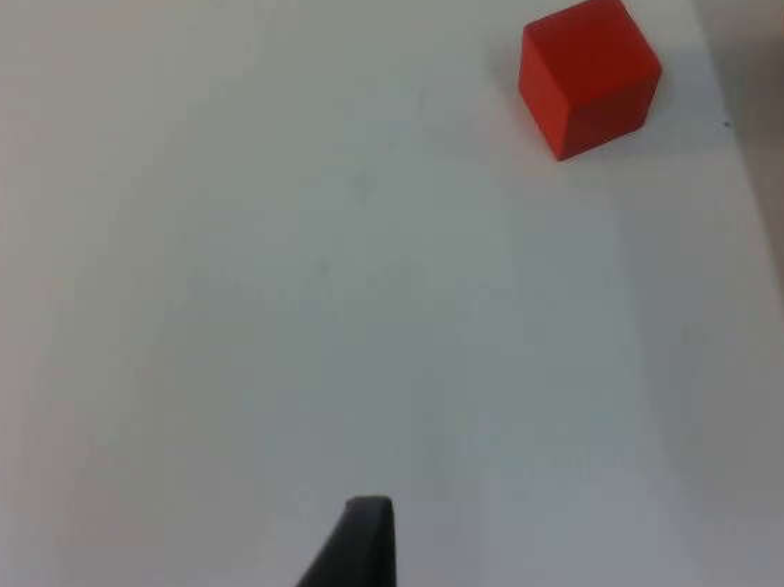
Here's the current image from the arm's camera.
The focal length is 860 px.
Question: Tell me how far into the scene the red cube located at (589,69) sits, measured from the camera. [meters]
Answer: 0.392

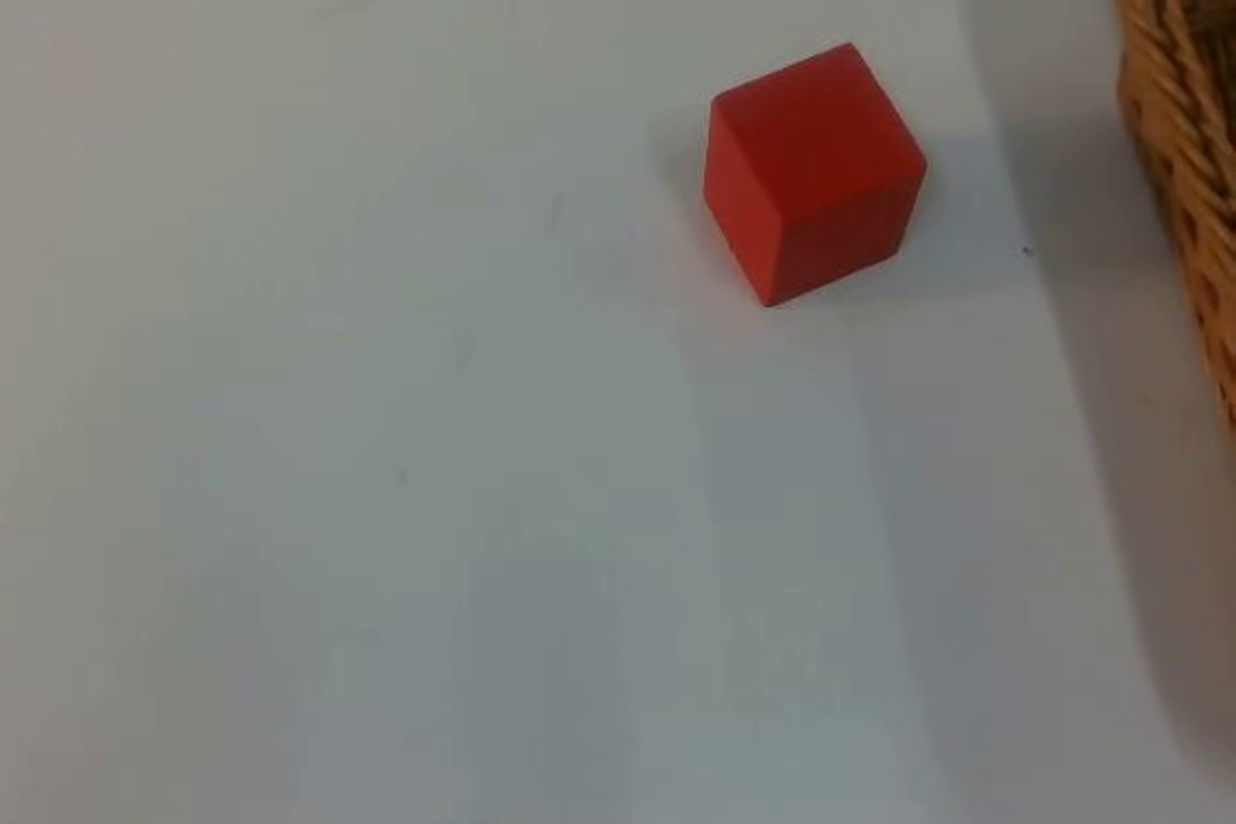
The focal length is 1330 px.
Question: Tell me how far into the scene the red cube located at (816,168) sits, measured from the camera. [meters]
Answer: 0.392

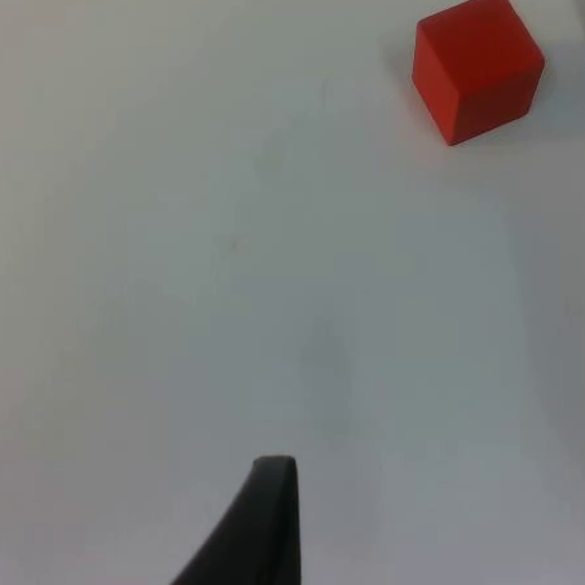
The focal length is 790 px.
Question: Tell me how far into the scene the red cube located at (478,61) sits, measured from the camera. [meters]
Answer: 0.392

